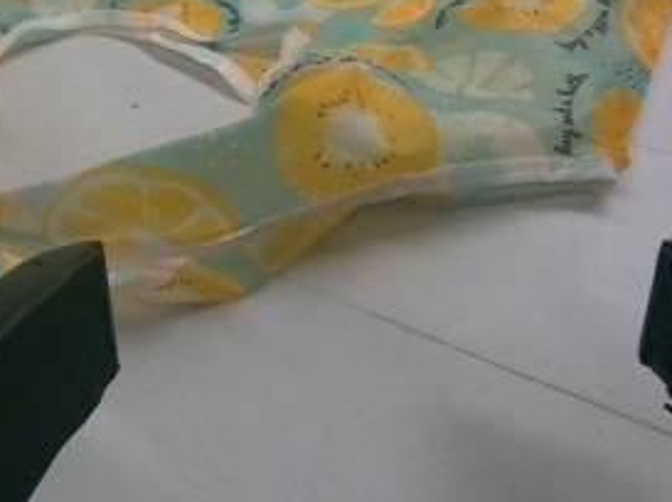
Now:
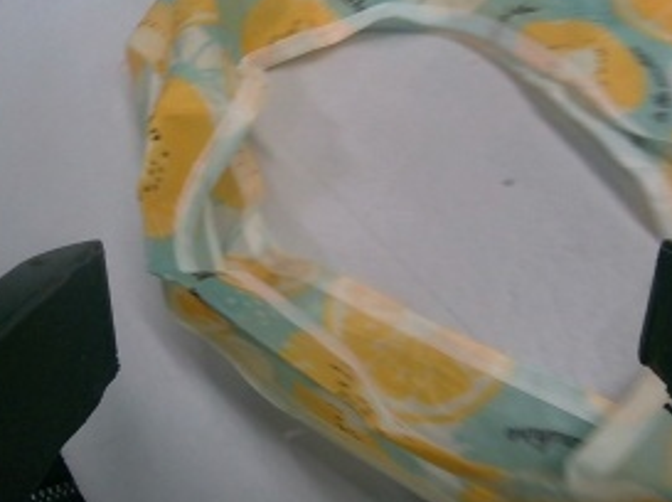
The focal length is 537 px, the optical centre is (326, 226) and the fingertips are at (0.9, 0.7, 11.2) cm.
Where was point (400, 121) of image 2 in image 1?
[50, 96]
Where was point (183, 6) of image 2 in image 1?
out of view
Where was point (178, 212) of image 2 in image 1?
out of view
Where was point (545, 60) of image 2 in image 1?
[143, 20]
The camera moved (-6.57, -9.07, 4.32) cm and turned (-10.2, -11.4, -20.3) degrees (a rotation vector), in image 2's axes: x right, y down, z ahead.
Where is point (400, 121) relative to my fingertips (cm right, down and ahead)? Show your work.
Same point in image 1: (50, 96)
Lens distortion: small
Corrected for the turn = (50, 96) rotated by (10.2, 11.4, 20.3) degrees = (235, -68)
Disparity in y = -68 - 121 = -189 px
Pixels from centre = -68 - 226 = -294 px
Depth = (focal length * move down - pixels from centre * move ahead) / disparity = (537 * (-9.07) - (-294) * 4.32) / (-189) = (-4870.59 - (-1270.08)) / (-189) = -3600.51 / (-189) = 19.1 cm
Right of the camera = (x - centre x) * depth / focal length = (400 - 326) * 19.1 / 537 = 2.6 cm
Down from the camera = (y - centre y) * depth / focal length = (121 - 226) * 19.1 / 537 = -3.7 cm
Offset = (right, down, depth) - fingertips = (2.6, -3.7, 19.1) - (0.9, 0.7, 11.2) = (1.7, -4.4, 7.9) cm
Between the fingers? no
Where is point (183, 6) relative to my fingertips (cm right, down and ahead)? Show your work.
Same point in image 1: out of view, so can't triangulate
Estimated depth ≈ 16.7 cm
Right of the camera = (x - centre x) * depth / focal length = (183 - 326) * 16.7 / 537 = -4.4 cm
Down from the camera = (y - centre y) * depth / focal length = (6 - 226) * 16.7 / 537 = -6.8 cm
Offset = (right, down, depth) - fingertips = (-4.4, -6.8, 16.7) - (0.9, 0.7, 11.2) = (-5.3, -7.5, 5.5) cm
Between the fingers? no
